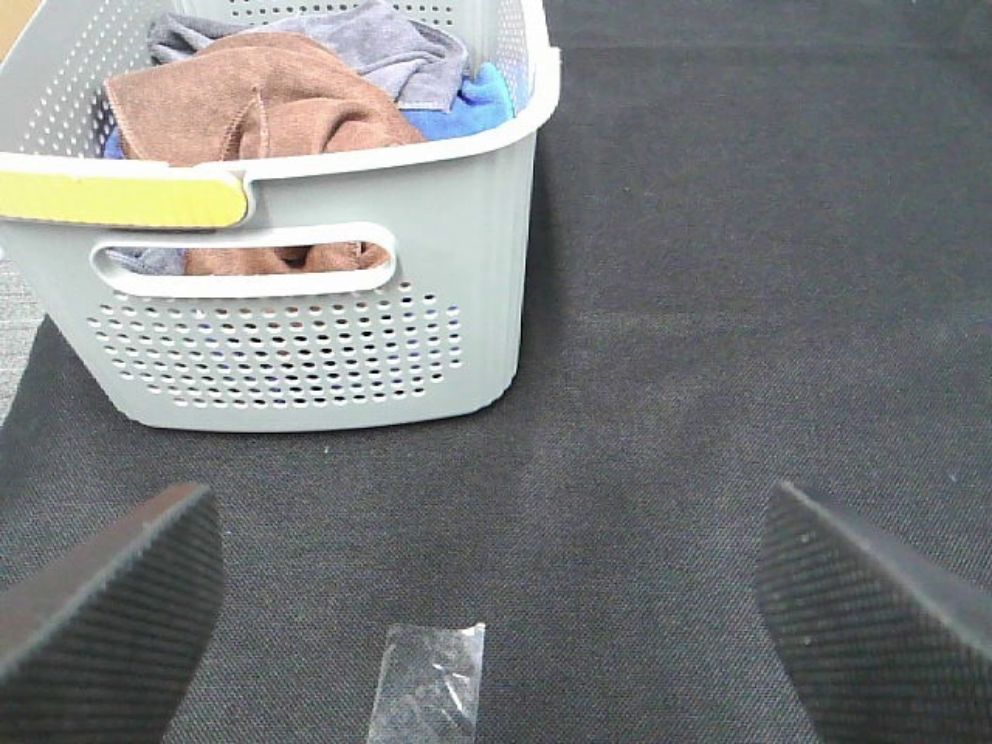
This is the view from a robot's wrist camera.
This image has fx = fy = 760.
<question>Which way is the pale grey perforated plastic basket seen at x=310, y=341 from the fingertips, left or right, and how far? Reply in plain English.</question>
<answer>8.1 cm to the left to line up with the pale grey perforated plastic basket seen at x=310, y=341.</answer>
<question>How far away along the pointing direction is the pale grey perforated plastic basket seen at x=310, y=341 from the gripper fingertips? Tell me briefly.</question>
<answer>Approx. 23.1 cm.</answer>
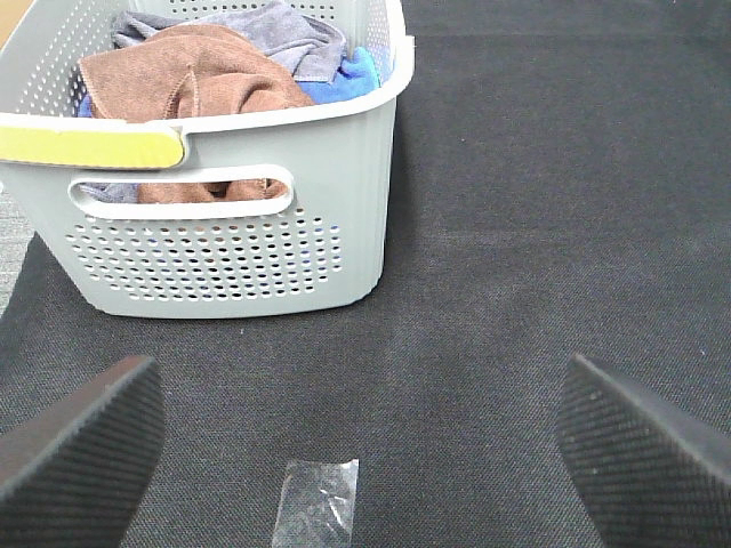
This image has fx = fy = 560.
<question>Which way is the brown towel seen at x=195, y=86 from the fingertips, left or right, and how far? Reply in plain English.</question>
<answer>10.9 cm to the left to line up with the brown towel seen at x=195, y=86.</answer>
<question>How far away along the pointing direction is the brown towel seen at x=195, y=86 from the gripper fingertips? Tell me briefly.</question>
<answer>Approx. 29.7 cm.</answer>
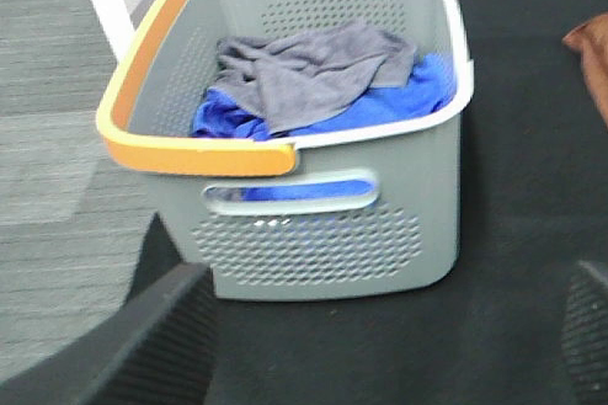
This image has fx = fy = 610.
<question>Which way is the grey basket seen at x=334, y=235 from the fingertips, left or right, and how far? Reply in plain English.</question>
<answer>3.8 cm to the left to line up with the grey basket seen at x=334, y=235.</answer>
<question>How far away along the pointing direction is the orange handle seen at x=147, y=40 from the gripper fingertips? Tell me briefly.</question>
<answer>Approx. 40.3 cm.</answer>
